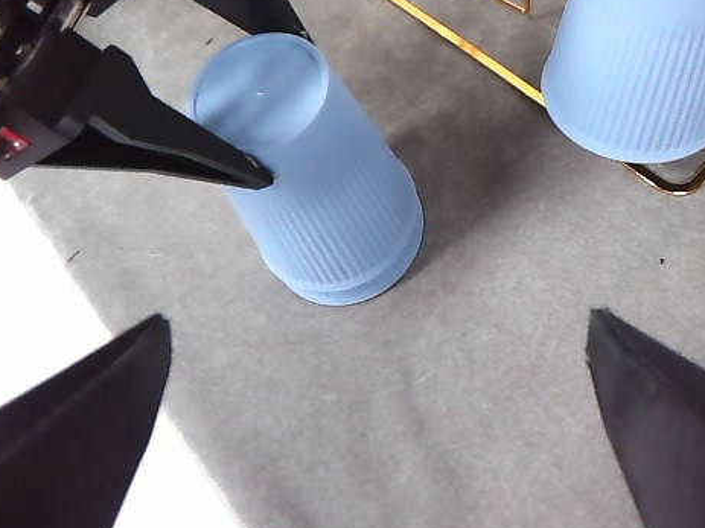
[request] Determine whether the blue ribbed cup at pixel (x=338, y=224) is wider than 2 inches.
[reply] Yes
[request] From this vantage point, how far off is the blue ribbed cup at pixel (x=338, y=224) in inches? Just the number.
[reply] 11.1
